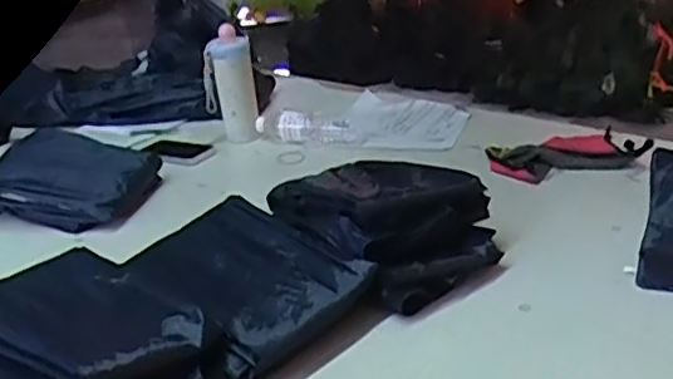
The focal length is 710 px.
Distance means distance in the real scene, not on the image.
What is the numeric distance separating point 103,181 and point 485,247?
0.671 meters

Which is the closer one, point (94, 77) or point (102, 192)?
point (102, 192)

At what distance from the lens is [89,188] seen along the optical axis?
1202mm

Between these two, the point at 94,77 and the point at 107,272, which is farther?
the point at 94,77

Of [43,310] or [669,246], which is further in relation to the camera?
[669,246]

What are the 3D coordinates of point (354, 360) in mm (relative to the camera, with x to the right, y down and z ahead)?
(20, 192, 799)

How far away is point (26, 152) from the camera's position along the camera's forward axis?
1.281 metres

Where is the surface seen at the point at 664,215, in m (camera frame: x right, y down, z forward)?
(0.444, 0.035, 0.963)

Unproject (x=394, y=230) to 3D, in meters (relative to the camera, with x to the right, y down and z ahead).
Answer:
(0.070, 0.049, 0.853)

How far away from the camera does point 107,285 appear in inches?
31.17

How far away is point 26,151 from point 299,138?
19.77 inches

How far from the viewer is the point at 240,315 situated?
0.773 meters

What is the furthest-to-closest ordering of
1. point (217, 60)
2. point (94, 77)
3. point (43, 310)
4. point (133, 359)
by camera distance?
point (94, 77) → point (217, 60) → point (43, 310) → point (133, 359)

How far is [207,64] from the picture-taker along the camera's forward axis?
143.2 cm

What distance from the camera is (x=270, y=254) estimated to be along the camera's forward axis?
0.890m

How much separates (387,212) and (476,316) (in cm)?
16.5

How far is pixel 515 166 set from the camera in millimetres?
1190

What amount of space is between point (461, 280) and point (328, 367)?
0.679ft

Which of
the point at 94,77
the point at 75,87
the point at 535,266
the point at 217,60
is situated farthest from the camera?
the point at 94,77

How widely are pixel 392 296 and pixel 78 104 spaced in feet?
3.584

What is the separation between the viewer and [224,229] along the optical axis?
94.0 cm

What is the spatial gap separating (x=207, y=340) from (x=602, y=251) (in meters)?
0.523

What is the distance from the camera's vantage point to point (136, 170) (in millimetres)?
1244
